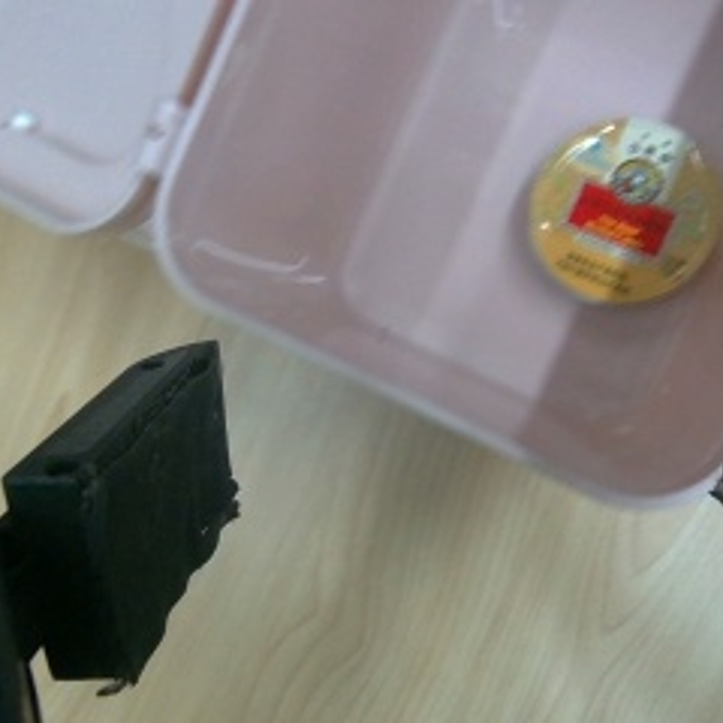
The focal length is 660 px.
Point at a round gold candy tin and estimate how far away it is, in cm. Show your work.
Pixel: (628, 200)
Opposite edges: (558, 280), (692, 146)
Apparent size = √((692 − 558)² + (280 − 146)²) = 190 px
Actual size ≈ 7.4 cm
Depth = focal length × actual size ÷ apparent size = 660 × 7.4 ÷ 190 = 25.7 cm
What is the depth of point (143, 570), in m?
0.074
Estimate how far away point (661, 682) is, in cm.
26.7
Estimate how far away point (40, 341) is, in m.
0.327
